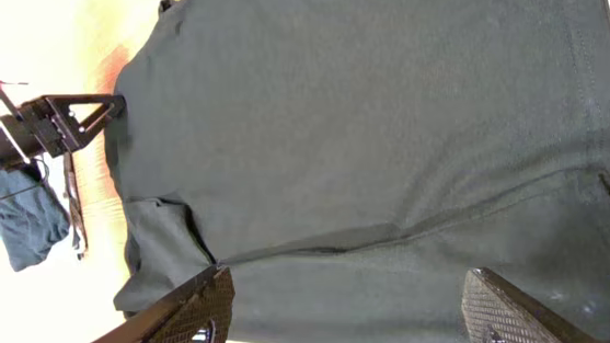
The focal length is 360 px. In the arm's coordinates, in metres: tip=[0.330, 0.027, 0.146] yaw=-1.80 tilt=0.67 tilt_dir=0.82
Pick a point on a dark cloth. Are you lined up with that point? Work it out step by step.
Dark cloth: at (376, 122)
Going straight down, the gripper lands at: (490, 189)
Offset right in the picture ≈ -0.084 m
Offset up in the picture ≈ 0.041 m
Picture right, in the arm's axes = (cos(yaw), sin(yaw)) = (cos(-1.80), sin(-1.80)) = (-0.227, -0.974)
Picture up, in the arm's axes = (-sin(yaw), cos(yaw)) = (0.974, -0.227)
Move = offset right × picture right + offset up × picture up = -0.084 × (-0.227, -0.974) + 0.041 × (0.974, -0.227) = (0.059, 0.073) m
Target = tip + move = (0.330, 0.027) + (0.059, 0.073) = (0.389, 0.100) m
Distance to move = √(0.059² + 0.073²) = 0.094 m
Lined up (within 0.02 m)? 0.094 ≥ 0.02, so no
